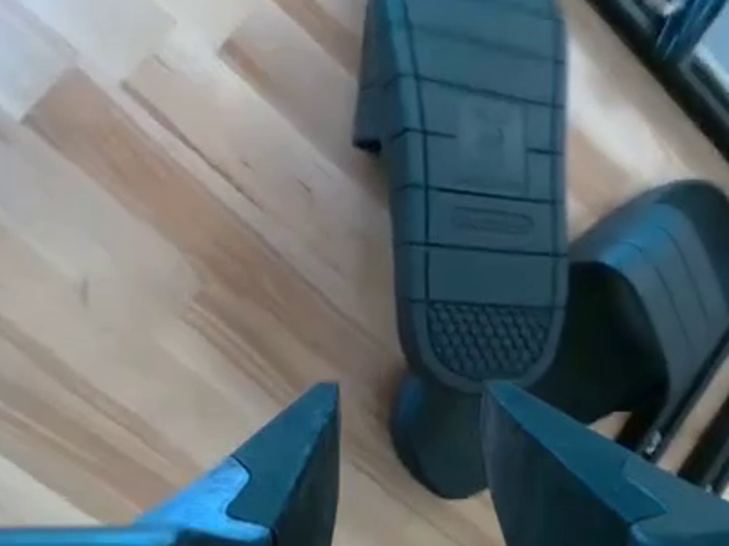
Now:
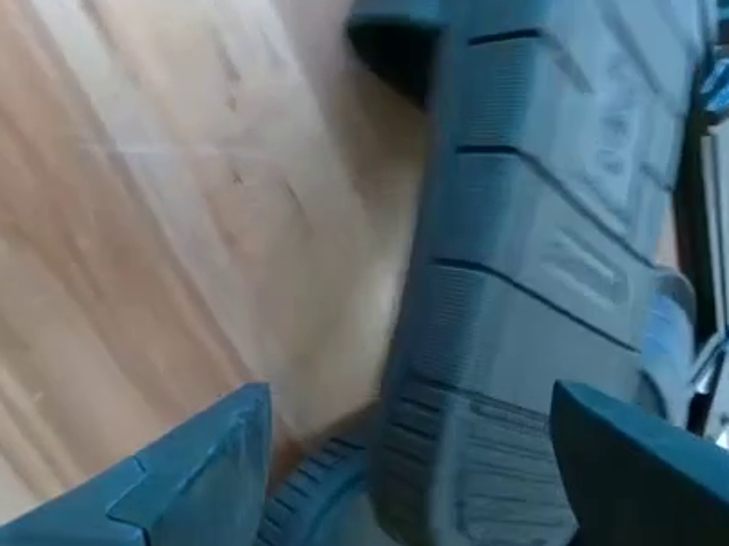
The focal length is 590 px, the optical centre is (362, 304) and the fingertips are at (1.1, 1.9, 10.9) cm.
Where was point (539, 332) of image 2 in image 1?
[460, 263]
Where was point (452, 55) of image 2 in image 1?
[384, 149]
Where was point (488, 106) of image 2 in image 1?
[400, 167]
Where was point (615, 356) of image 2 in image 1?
[535, 262]
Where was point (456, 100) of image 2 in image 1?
[386, 170]
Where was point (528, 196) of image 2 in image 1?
[424, 203]
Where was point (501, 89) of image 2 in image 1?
[402, 158]
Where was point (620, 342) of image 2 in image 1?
[537, 253]
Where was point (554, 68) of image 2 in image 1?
[426, 137]
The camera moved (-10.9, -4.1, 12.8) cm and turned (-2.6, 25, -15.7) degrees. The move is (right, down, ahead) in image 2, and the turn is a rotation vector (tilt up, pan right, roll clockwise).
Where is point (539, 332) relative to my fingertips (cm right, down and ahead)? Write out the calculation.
In image 1: (460, 263)
Lens distortion: small
Without the rotation = (460, 263) rotated by (2.6, -25, 15.7) degrees = (212, 227)
Disparity in x = 212 − 539 = -327 px
Pixels from centre = 212 − 362 = -150 px
Depth = (focal length × move right − pixels from centre × move ahead) ÷ disparity = (590 × (-10.9) − (-150) × 12.8) ÷ (-327) = (-6431 − (-1920)) ÷ (-327) = -4511 ÷ (-327) = 13.8 cm
Right of the camera = (x − centre x) × depth ÷ focal length = (539 − 362) × 13.8 ÷ 590 = 4.1 cm
Down from the camera = (y − centre y) × depth ÷ focal length = (332 − 304) × 13.8 ÷ 590 = 0.7 cm
From the fingertips = (right, down, depth) − fingertips = (4.1, 0.7, 13.8) − (1.1, 1.9, 10.9) = (3.0, -1.2, 2.9) cm
Between the fingers? no
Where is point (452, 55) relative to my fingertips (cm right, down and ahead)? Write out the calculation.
In image 1: (384, 149)
Lens distortion: small
Without the rotation = (384, 149) rotated by (2.6, -25, 15.7) degrees = (166, 84)
Disparity in x = 166 − 452 = -286 px
Pixels from centre = 166 − 362 = -196 px
Depth = (focal length × move right − pixels from centre × move ahead) ÷ disparity = (590 × (-10.9) − (-196) × 12.8) ÷ (-286) = (-6431 − (-2508.8)) ÷ (-286) = -3922.2 ÷ (-286) = 13.7 cm
Right of the camera = (x − centre x) × depth ÷ focal length = (452 − 362) × 13.7 ÷ 590 = 2.1 cm
Down from the camera = (y − centre y) × depth ÷ focal length = (55 − 304) × 13.7 ÷ 590 = -5.8 cm
From the fingertips = (right, down, depth) − fingertips = (2.1, -5.8, 13.7) − (1.1, 1.9, 10.9) = (1.0, -7.7, 2.8) cm
Between the fingers? no
